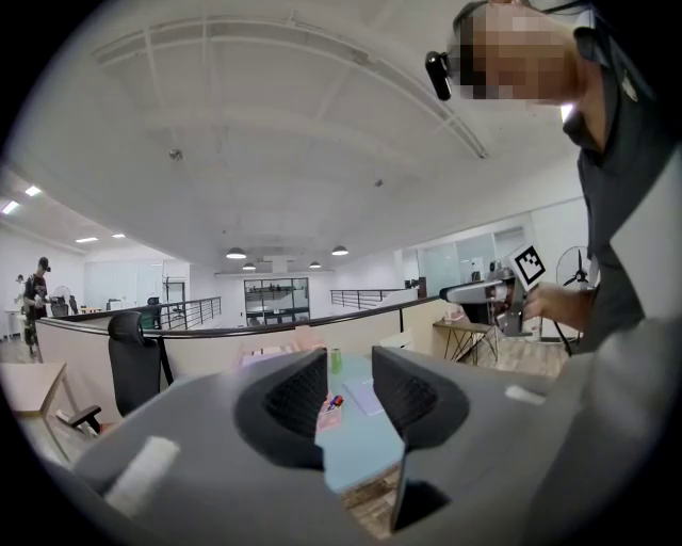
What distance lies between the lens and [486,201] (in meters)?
2.323

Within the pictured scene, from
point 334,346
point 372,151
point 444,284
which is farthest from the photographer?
point 444,284

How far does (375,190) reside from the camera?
153.69 inches

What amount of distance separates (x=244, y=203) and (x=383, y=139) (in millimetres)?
3636

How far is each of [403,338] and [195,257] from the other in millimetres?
5557

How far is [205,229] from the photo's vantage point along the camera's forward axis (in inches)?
161.96

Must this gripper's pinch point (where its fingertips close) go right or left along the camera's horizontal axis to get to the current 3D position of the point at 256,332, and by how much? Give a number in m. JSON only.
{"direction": "left", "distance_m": 0.549}

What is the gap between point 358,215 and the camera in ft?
17.189

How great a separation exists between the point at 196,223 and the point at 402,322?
5635 mm

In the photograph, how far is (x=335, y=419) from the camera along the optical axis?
0.437 metres

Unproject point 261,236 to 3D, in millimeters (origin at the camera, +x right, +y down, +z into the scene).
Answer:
(-3125, -1313, 5645)

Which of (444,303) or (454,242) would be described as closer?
(444,303)

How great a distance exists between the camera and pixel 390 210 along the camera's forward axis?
4459mm

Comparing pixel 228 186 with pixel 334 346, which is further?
pixel 228 186

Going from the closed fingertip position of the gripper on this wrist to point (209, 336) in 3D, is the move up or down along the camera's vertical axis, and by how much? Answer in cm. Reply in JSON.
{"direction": "down", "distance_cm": 33.7}

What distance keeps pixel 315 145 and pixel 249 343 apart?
3.073 m

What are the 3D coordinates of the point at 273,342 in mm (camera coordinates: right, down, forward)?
(-445, 455, 915)

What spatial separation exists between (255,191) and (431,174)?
4232 mm

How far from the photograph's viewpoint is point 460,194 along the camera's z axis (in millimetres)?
2736

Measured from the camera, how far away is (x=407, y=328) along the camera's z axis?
145.3 cm

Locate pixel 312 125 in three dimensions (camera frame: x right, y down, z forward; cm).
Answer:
(-48.4, -225.7, 196.5)

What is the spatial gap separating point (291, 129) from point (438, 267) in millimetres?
5662

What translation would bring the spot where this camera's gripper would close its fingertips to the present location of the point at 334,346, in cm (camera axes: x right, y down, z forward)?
(-7.9, 49.0, 98.3)

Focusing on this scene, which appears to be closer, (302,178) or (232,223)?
(302,178)

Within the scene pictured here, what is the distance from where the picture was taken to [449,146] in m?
2.289

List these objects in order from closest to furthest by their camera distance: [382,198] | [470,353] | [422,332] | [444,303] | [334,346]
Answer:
[334,346]
[422,332]
[444,303]
[470,353]
[382,198]

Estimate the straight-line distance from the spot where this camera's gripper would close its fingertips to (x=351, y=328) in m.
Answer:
1.132
